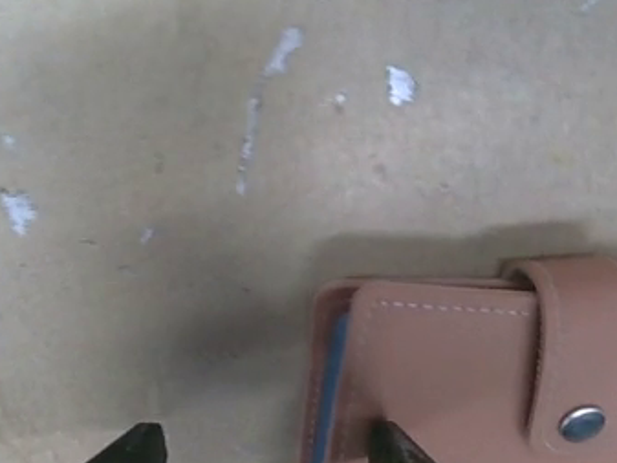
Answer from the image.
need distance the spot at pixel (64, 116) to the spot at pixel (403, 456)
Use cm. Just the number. 8.0
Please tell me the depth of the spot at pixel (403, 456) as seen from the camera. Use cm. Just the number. 11.5
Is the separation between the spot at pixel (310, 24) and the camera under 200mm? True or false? True.
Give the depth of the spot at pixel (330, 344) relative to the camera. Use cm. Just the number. 14.0
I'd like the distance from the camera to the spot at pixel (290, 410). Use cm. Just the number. 15.9
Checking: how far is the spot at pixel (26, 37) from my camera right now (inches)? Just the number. 4.5
